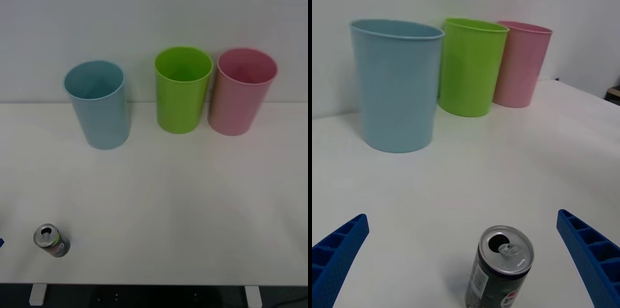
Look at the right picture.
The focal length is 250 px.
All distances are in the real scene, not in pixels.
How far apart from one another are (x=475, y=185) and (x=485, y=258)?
23.2 cm

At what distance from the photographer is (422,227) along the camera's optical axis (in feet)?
1.21

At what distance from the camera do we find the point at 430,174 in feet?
1.53

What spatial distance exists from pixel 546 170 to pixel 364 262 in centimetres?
37.6

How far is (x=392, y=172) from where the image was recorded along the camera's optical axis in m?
0.46

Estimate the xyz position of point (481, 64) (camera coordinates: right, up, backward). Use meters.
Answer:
(0.038, 0.218, -0.606)

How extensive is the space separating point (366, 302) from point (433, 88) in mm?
352

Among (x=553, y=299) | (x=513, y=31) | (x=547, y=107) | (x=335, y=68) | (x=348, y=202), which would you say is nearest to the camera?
(x=553, y=299)

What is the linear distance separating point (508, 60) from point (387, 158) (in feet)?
1.43

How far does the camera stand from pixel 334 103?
22.90 inches

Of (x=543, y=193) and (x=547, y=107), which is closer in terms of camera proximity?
(x=543, y=193)

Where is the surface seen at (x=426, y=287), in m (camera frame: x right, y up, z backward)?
(-0.046, -0.157, -0.298)

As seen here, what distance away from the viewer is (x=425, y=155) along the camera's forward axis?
0.51 m

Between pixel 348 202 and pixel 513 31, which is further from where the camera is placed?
pixel 513 31

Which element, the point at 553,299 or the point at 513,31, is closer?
the point at 553,299

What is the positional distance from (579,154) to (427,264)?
0.45 m

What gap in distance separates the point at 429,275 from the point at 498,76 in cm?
58.5

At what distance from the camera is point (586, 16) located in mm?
1003

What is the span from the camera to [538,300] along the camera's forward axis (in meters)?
0.30

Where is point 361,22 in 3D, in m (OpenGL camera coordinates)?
(-0.193, 0.244, -0.457)

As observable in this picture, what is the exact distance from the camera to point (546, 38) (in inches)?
26.75

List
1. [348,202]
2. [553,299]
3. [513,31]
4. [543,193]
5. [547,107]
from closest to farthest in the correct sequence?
[553,299] → [348,202] → [543,193] → [513,31] → [547,107]

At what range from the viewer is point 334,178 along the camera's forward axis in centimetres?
42.5
